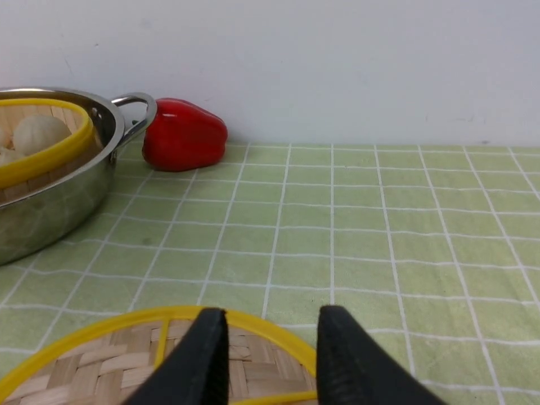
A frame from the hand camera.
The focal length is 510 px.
Estimate depth: the spot at pixel column 293, row 33.
Answer:
52.3 cm
Which is farther out, the spot at pixel column 190, row 378 or the spot at pixel column 206, row 243?
Answer:
The spot at pixel column 206, row 243
Figure out whether the spot at pixel column 171, row 298 or the spot at pixel column 353, row 30 is nearer the camera.
Answer:
The spot at pixel column 171, row 298
How far away from the viewer does the spot at pixel column 388, row 229 sit?
Answer:
43.0 cm
How much distance separates the camera from the spot at pixel column 309, row 279?
Answer:
37.8 cm
Using depth, how far is the spot at pixel column 353, row 30 from the spot at pixel column 190, row 378?
Answer:
48.5 cm
